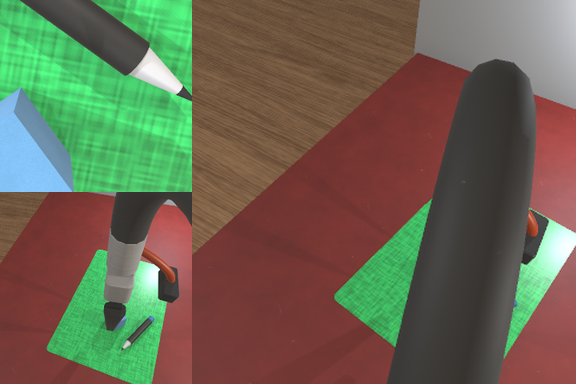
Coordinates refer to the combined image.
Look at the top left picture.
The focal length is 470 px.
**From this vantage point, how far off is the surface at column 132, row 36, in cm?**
Around 18.9 centimeters

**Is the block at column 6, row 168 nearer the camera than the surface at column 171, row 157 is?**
Yes

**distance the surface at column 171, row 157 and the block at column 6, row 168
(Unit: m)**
Around 0.082 meters

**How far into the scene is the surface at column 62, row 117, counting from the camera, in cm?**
Around 20.9 centimeters

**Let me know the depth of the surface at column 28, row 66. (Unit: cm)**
Around 20.2 centimeters

